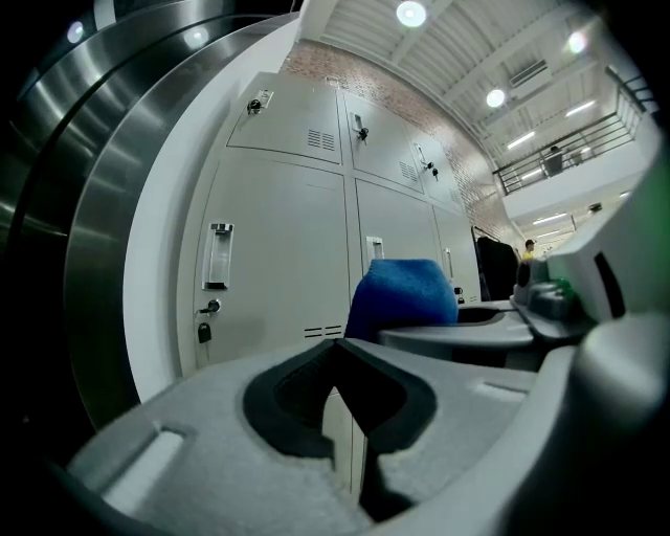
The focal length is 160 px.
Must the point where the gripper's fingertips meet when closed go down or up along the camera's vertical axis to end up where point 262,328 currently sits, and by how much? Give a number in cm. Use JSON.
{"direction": "down", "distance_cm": 4.4}

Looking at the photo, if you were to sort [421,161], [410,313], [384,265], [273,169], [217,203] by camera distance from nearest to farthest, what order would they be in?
[410,313]
[384,265]
[217,203]
[273,169]
[421,161]

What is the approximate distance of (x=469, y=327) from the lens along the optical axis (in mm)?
71

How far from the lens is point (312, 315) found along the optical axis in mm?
258

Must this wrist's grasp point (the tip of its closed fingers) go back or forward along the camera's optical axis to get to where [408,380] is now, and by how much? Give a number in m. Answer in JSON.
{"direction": "back", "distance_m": 0.054}

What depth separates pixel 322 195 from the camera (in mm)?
303

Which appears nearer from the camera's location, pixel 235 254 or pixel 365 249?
pixel 235 254

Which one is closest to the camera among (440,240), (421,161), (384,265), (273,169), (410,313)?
(410,313)

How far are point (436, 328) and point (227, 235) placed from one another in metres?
0.29

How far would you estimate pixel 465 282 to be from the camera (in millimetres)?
458

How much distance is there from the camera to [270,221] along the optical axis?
25.7 centimetres

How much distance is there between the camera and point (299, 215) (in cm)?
27.8

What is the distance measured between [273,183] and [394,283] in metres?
0.28

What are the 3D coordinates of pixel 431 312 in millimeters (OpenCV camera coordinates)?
(67, 33, 99)

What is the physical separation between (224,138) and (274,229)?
0.25 m

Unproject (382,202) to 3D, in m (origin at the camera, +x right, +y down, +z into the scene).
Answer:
(0.114, -0.155, 0.362)

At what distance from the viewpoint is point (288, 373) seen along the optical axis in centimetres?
6.3

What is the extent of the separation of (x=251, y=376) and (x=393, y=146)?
63.3 centimetres

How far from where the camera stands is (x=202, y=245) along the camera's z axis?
20.8cm

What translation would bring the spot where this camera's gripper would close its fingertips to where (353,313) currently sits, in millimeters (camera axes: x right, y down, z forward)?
(6, -15, 13)

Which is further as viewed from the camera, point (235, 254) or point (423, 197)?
point (423, 197)

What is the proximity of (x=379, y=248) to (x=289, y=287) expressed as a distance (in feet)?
0.66

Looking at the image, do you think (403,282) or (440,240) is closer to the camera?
(403,282)

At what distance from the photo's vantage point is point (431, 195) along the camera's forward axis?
461 mm

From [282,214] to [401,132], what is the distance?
1.977 feet

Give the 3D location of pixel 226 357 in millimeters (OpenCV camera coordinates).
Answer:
(-168, 142, 195)

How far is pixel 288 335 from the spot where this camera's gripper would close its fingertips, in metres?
0.16
